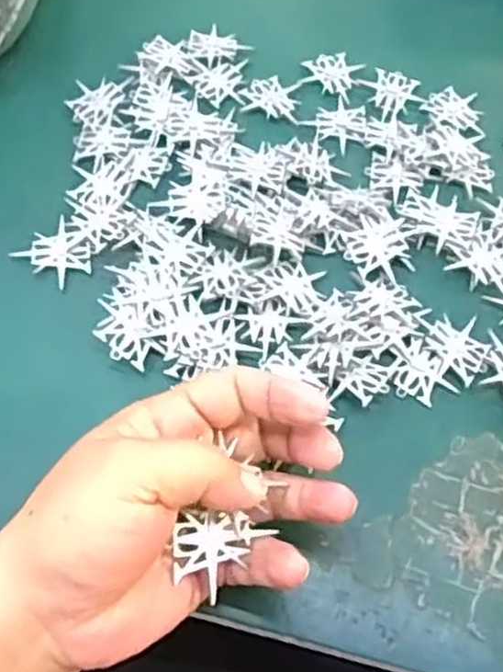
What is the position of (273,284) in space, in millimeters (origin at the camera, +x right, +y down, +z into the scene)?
(11, -25, 356)

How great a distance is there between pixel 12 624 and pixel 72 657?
0.02 m

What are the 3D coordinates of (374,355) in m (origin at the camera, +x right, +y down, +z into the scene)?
(0.058, 0.009, 0.340)

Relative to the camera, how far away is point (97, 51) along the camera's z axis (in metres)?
0.43

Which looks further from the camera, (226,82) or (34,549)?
(226,82)

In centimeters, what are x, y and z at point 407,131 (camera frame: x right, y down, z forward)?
(8.8, -11.5, 40.2)

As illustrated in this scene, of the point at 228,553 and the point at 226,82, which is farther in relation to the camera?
the point at 226,82

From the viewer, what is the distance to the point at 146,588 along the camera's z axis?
9.93 inches

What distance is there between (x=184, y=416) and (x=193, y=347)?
0.223ft

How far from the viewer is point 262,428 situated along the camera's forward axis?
29.3 centimetres

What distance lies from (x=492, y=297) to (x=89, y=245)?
0.665ft

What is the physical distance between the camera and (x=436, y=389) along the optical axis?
0.34 metres

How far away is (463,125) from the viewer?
405 millimetres

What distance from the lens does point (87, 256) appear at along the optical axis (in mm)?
366

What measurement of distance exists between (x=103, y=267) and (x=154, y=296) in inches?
1.46

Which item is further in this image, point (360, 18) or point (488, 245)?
point (360, 18)

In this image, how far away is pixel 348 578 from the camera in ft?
1.00

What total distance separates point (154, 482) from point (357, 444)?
12.2cm

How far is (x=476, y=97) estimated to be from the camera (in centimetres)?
41.7

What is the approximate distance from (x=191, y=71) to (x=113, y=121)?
5.8 centimetres

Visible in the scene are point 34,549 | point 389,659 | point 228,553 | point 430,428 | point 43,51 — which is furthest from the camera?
point 43,51

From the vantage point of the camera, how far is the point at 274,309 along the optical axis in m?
0.35

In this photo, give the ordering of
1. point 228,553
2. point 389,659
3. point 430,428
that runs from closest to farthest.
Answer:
point 228,553 → point 389,659 → point 430,428
